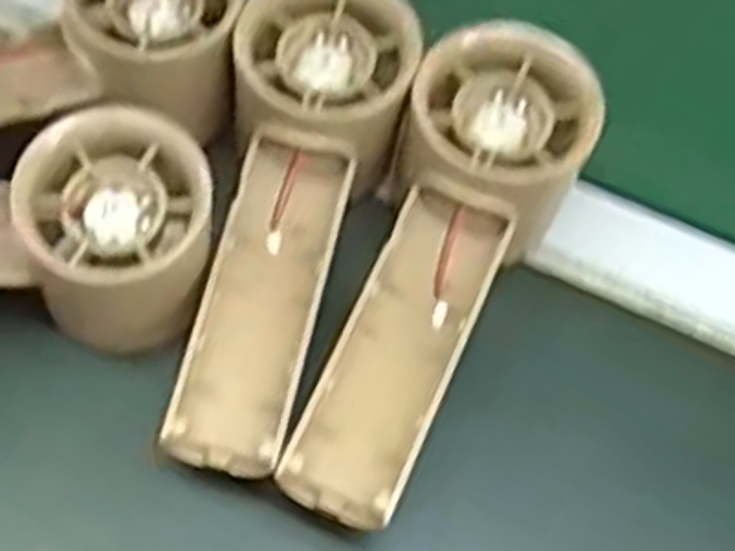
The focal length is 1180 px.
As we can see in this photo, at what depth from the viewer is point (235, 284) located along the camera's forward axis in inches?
13.99

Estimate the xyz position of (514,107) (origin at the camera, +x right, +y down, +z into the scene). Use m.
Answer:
(0.045, -0.052, 0.379)

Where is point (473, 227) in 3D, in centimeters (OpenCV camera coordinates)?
(3.2, -1.4, 36.9)

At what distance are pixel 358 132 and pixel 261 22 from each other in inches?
1.82

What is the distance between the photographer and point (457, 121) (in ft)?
1.22

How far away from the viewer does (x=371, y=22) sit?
38.2 cm

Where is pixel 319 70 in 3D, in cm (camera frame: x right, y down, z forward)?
(-1.6, -6.4, 37.5)

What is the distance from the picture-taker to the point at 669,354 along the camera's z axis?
1.299ft

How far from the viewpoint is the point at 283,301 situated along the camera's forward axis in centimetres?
35.6

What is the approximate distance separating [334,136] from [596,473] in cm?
13.3

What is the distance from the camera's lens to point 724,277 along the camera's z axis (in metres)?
0.41

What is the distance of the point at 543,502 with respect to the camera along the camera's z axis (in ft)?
1.19

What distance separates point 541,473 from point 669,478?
4.0 cm

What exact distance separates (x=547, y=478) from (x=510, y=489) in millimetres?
12

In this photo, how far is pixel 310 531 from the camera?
0.35 meters

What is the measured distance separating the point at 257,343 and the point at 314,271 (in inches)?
1.14

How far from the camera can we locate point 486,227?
1.211ft
